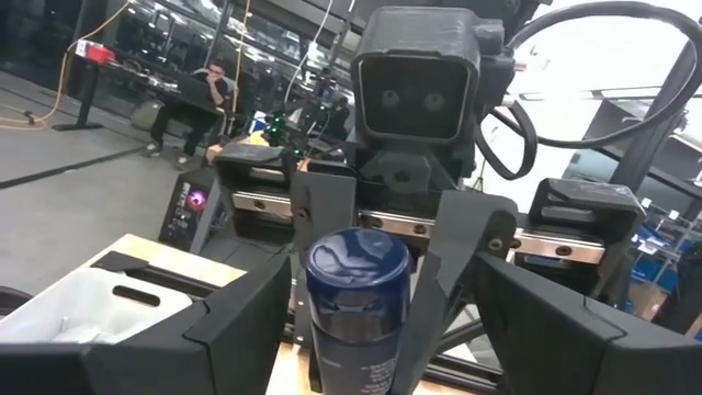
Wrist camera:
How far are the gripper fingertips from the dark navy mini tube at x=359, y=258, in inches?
roughly 0.7 in

